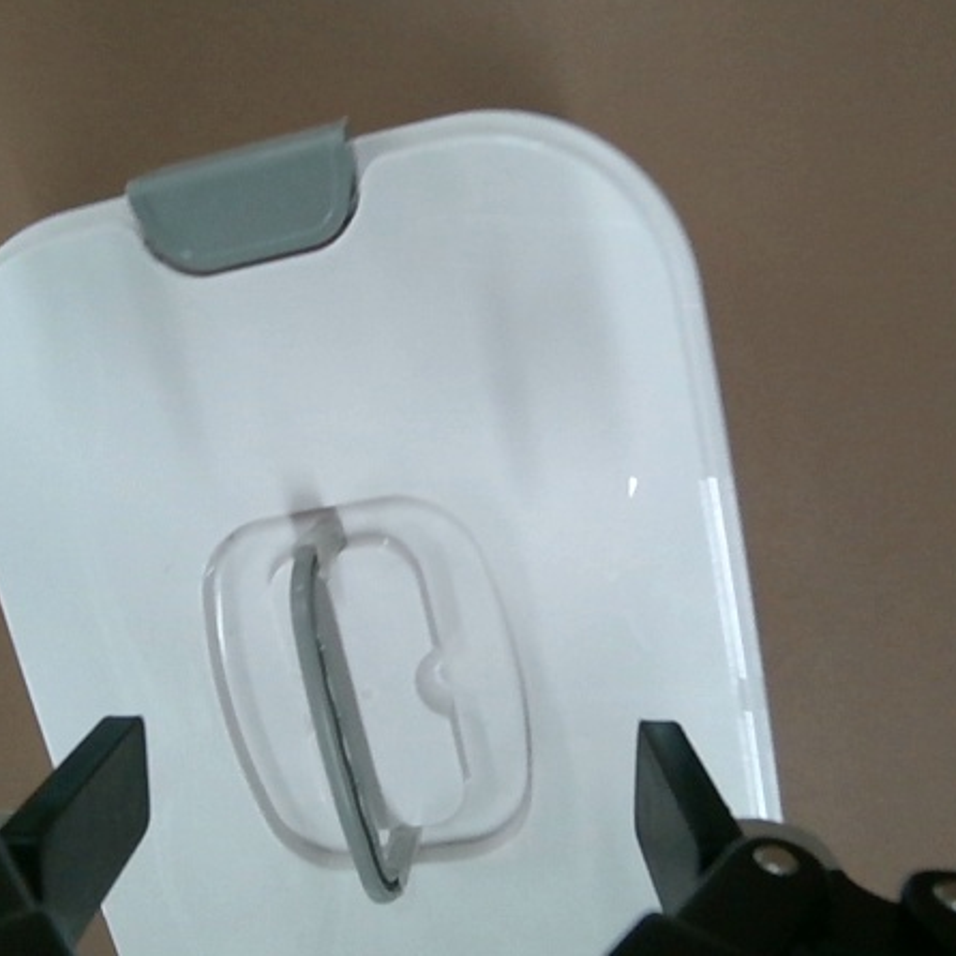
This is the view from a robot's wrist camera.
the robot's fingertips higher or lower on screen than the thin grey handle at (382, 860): higher
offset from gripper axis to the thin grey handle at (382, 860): left: 0.9 centimeters, then down: 7.7 centimeters
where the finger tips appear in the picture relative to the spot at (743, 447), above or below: below
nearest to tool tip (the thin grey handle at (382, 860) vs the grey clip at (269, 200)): the thin grey handle
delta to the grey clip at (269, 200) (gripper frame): left: 3.7 centimeters, then up: 12.4 centimeters, then forward: 6.9 centimeters
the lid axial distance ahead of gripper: 8.7 centimeters
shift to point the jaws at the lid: left: 1.3 centimeters, then up: 3.7 centimeters
